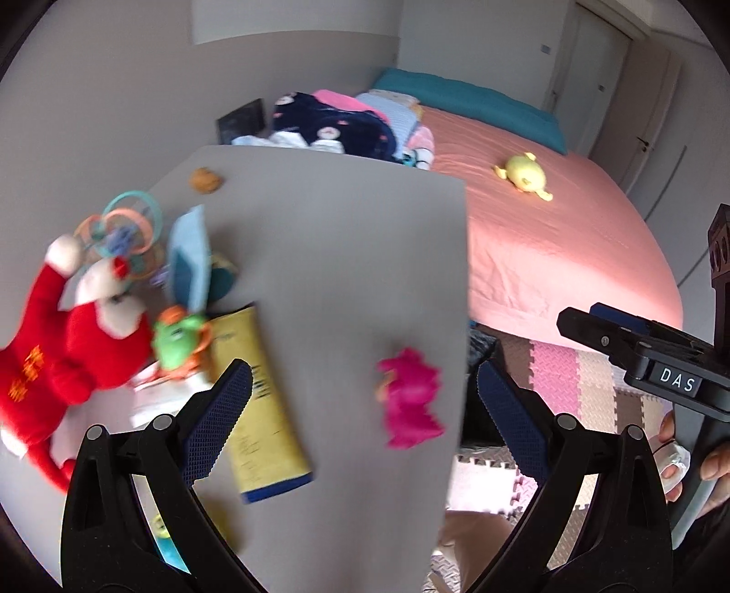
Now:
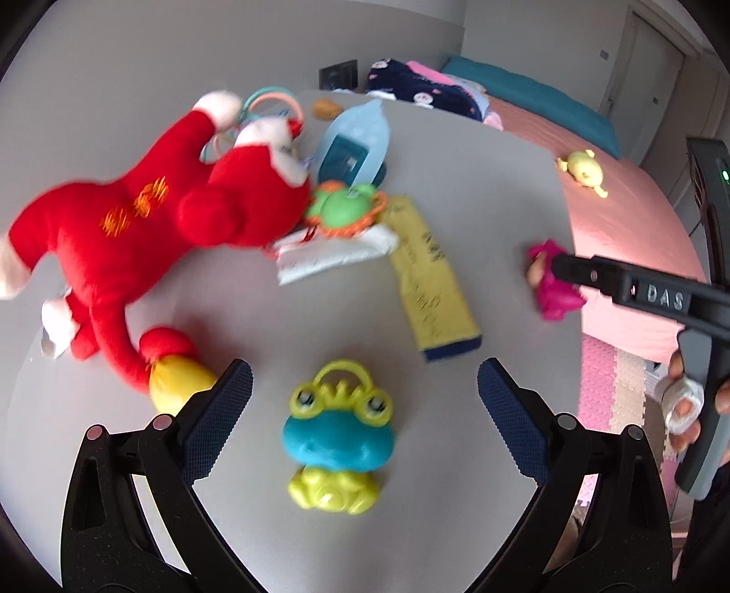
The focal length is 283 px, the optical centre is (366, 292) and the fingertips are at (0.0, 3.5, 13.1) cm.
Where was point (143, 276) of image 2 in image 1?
[48, 425]
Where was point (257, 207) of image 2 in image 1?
[98, 366]
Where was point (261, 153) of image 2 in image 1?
[90, 314]
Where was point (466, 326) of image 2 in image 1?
[287, 470]
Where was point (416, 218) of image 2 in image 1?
[247, 343]
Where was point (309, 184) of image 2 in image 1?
[147, 320]
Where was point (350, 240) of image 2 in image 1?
[179, 384]
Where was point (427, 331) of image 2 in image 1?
[248, 475]
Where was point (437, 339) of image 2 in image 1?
[257, 482]
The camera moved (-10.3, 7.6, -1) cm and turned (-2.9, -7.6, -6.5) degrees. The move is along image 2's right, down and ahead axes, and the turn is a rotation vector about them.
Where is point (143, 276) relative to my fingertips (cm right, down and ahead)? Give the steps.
Same point in image 1: (48, 425)
Lens distortion: too large to triangulate
Estimated depth: about 12.8 cm
Right of the camera: about -13.2 cm
Down from the camera: about -0.9 cm
Offset = (right, down, depth) - fingertips = (-13.2, -0.9, 12.8) - (0.0, 3.5, 13.1) = (-13.2, -4.4, -0.3) cm
Between the fingers? no
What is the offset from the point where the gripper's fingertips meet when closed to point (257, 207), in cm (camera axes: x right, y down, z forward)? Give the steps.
Same point in image 1: (98, 366)
Lens distortion: too large to triangulate
Estimated depth: about 15.6 cm
Right of the camera: about -6.6 cm
Down from the camera: about -5.1 cm
Offset = (right, down, depth) - fingertips = (-6.6, -5.1, 15.6) - (0.0, 3.5, 13.1) = (-6.6, -8.6, 2.5) cm
Between the fingers? no
